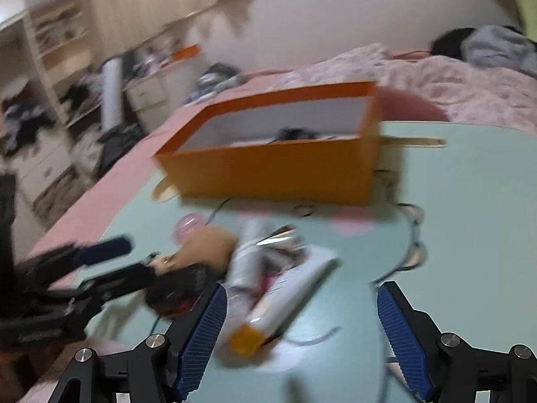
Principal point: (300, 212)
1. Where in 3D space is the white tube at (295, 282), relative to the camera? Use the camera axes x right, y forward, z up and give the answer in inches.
-0.2, 6.8, -1.7
